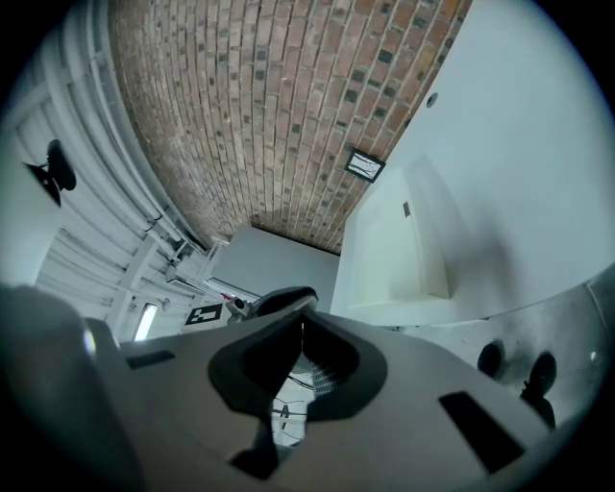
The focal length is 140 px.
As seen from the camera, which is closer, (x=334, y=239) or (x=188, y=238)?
(x=334, y=239)

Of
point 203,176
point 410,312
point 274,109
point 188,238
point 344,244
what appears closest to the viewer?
point 410,312

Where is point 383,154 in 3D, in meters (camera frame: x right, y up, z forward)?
(0.334, 0.372, 0.516)

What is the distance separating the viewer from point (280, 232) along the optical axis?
4.118 feet

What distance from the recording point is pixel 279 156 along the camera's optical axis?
662 mm

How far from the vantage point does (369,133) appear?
0.466 m

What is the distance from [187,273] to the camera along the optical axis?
6.560 ft

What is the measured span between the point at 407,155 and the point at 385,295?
1.445 feet

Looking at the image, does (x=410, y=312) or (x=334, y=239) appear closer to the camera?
(x=410, y=312)

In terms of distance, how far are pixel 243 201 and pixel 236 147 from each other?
43.2cm

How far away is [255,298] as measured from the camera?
908mm

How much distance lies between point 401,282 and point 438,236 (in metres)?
0.117

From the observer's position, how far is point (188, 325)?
0.486 ft

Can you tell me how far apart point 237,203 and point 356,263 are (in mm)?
1019

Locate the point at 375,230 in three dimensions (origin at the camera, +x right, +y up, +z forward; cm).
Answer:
(17.7, 3.1, 34.4)

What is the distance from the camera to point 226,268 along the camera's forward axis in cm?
96.2

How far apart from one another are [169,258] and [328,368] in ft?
9.169

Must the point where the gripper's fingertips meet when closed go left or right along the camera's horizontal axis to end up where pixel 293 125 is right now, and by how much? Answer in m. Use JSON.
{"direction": "left", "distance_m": 0.040}

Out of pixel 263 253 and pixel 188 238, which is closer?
pixel 263 253

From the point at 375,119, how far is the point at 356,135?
94 mm

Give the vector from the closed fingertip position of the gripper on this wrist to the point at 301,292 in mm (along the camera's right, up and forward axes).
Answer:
(1, -25, 112)

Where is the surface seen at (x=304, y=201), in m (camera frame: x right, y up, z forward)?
(-0.004, 0.255, 0.883)

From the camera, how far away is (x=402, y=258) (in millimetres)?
218

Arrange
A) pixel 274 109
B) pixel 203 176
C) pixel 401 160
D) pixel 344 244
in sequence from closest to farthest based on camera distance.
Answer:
pixel 401 160, pixel 274 109, pixel 344 244, pixel 203 176

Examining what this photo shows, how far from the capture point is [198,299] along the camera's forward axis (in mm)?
2811

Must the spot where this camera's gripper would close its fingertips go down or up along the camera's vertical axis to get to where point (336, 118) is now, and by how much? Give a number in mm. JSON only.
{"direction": "up", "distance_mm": 532}

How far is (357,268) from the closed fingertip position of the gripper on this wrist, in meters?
0.302
